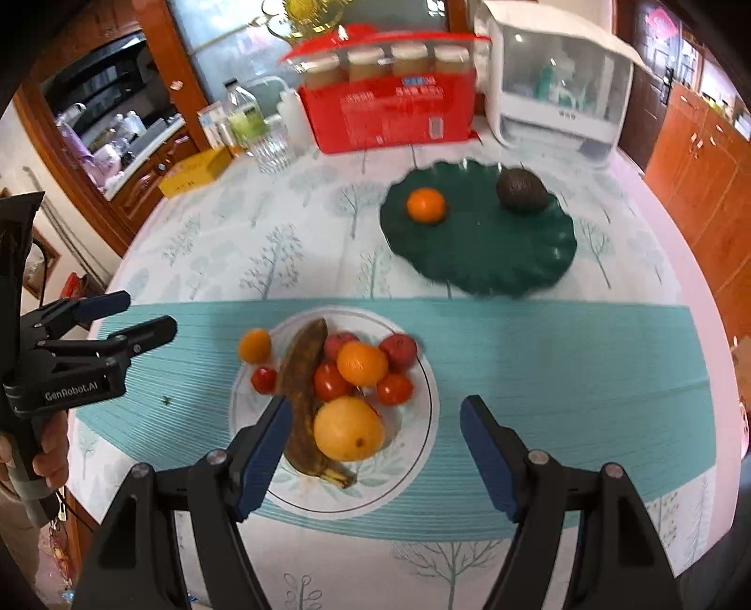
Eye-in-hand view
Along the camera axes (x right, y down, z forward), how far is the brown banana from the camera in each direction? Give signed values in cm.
(-6.5, 3.3, 24.0)
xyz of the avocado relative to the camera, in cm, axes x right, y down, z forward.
(17.2, -15.9, 28.5)
